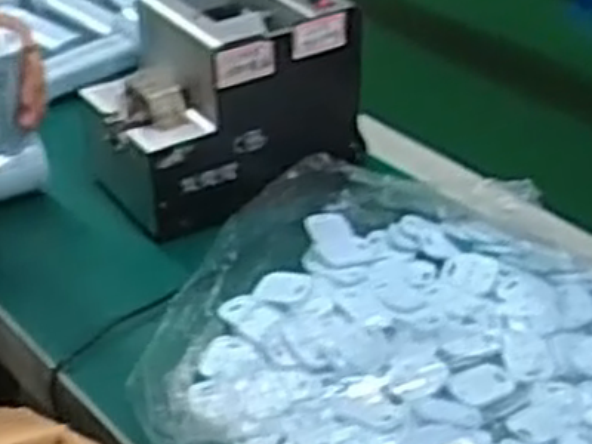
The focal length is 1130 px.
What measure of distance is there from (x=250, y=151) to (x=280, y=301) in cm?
14.2

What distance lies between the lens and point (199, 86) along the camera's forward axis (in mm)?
828

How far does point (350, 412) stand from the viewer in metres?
0.66

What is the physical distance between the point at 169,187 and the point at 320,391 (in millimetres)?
220

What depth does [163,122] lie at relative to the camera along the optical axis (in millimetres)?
840

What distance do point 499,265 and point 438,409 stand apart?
0.15 meters

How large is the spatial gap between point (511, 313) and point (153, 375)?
0.24 metres

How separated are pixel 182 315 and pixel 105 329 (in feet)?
0.17

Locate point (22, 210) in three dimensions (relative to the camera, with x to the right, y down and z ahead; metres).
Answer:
(-0.226, -0.009, 0.923)

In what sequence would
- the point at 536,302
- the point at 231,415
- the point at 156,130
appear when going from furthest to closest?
1. the point at 156,130
2. the point at 536,302
3. the point at 231,415

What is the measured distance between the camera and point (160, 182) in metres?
0.82

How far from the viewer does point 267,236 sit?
0.82m

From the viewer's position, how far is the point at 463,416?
2.211 ft

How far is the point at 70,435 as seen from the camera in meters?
0.51

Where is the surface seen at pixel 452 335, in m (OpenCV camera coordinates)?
(0.101, 0.074, 0.746)

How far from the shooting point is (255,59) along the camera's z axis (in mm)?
818

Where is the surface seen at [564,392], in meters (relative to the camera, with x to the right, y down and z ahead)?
(0.160, 0.103, 0.687)

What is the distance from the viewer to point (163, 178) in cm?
82.1

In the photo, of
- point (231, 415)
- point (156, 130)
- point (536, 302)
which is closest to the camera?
point (231, 415)

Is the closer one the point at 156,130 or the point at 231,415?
the point at 231,415

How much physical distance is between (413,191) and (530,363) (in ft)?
0.64

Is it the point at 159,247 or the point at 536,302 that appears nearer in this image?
the point at 536,302
